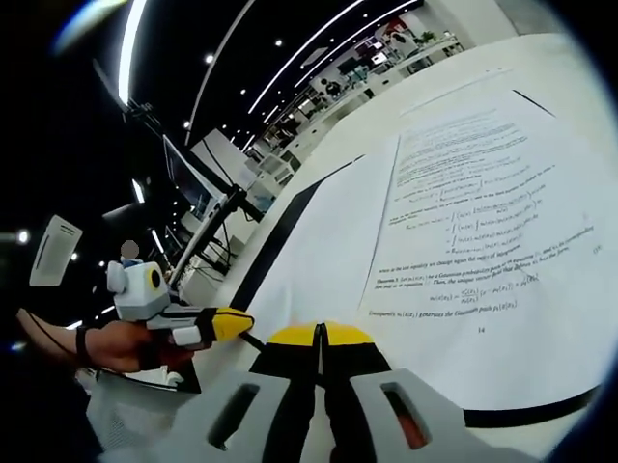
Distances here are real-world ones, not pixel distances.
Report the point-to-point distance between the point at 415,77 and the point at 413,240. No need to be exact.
I get 80 centimeters.
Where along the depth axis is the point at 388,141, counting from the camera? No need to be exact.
27 centimeters.
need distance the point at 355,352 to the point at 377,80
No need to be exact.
roughly 240 centimeters
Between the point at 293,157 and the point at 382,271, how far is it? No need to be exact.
Just about 324 centimeters.
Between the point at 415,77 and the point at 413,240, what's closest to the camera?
That's the point at 413,240.
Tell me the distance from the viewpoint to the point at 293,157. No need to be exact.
307 centimeters.
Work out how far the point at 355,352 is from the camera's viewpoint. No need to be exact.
That's 7 centimeters.
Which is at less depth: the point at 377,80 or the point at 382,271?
The point at 382,271, I think.
